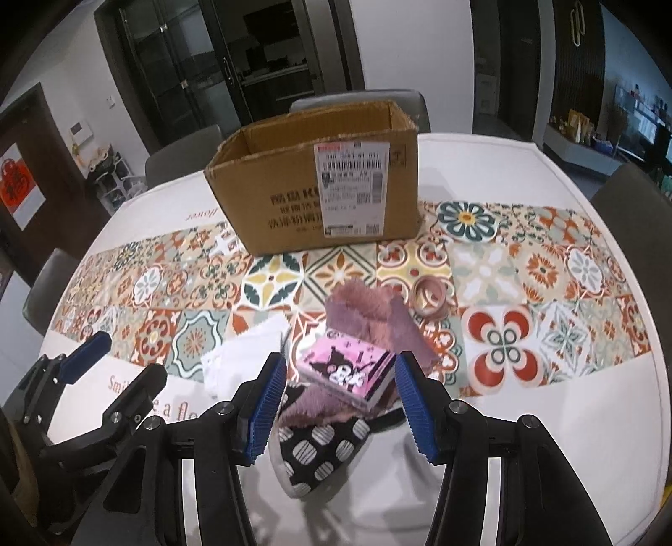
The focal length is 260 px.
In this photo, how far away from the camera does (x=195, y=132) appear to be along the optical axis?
2.017ft

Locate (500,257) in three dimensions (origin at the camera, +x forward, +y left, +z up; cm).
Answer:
(28.5, -20.6, 4.1)

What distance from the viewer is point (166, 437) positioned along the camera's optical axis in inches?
2.46

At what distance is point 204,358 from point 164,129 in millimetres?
1940

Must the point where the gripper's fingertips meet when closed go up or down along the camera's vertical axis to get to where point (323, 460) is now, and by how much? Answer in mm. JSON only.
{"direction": "down", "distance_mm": 94}

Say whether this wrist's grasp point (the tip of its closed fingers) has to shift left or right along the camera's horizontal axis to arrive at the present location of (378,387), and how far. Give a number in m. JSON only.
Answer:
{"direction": "right", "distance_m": 0.027}

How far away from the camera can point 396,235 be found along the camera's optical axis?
12.59 inches

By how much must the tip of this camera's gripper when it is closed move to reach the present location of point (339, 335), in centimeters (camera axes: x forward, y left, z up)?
(9.8, 0.2, -0.4)

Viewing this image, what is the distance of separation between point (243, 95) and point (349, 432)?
66.81 inches

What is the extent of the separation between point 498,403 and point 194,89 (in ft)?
6.476

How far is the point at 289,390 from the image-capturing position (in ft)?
0.664

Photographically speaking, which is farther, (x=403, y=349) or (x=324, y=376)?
(x=403, y=349)

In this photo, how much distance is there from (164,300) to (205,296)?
0.092 meters

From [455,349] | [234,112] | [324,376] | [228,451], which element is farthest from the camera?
[234,112]

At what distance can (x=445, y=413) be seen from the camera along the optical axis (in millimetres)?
76

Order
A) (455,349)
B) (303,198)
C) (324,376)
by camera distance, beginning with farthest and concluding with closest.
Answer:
(303,198) → (455,349) → (324,376)

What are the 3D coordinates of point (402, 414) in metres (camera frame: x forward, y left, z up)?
(0.199, -0.054, -0.107)

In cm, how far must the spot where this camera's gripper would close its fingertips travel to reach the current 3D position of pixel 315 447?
9.8

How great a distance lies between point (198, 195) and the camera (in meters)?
0.542

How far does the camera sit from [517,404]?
0.187m

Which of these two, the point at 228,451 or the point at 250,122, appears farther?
the point at 250,122

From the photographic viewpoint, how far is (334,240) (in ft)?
1.071

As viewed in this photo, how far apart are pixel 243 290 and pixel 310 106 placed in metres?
0.532

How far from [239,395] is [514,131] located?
3.439 meters

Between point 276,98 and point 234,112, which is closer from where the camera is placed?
point 234,112

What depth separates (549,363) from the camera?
19.8 centimetres

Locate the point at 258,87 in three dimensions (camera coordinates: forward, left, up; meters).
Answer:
(2.416, 1.034, 2.550)
